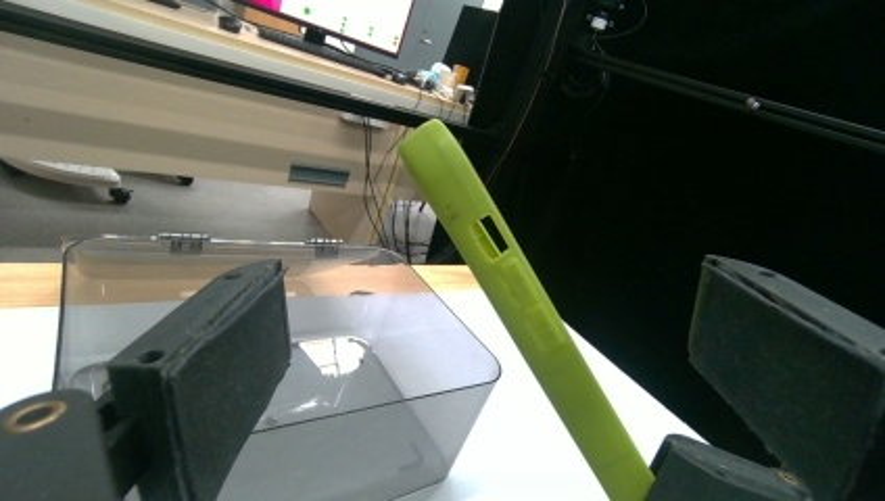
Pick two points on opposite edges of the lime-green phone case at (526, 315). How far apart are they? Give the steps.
Real size: about 1.3 cm
Endpoints: (507, 327), (549, 301)
Size in the image = sqrt((549 - 507)^2 + (327 - 301)^2) = 49 px
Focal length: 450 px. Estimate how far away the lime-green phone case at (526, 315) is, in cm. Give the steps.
Depth = focal length * real size / size in the image = 450 * 1.3 / 49 = 11.9 cm
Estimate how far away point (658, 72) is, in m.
1.235
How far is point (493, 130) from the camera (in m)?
1.516
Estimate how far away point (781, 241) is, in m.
1.075
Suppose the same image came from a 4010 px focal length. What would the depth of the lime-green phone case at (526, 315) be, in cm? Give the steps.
Depth = focal length * real size / size in the image = 4010 * 1.3 / 49 = 106.4 cm
